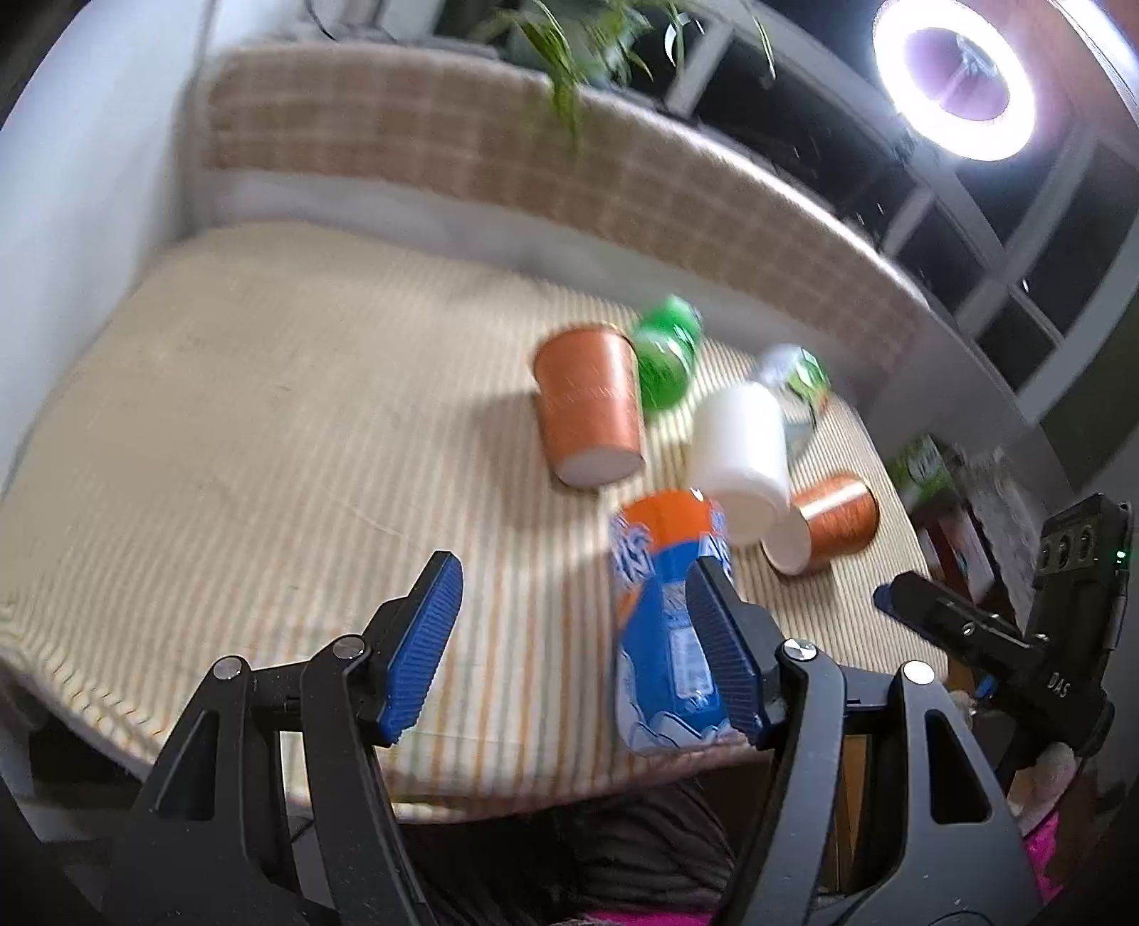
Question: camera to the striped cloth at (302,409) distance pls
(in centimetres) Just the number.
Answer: 22

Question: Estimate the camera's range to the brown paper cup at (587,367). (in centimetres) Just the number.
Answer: 25

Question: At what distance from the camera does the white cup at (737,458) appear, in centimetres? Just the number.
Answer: 25

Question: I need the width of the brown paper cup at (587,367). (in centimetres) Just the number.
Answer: 6

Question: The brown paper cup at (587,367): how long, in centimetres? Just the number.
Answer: 10

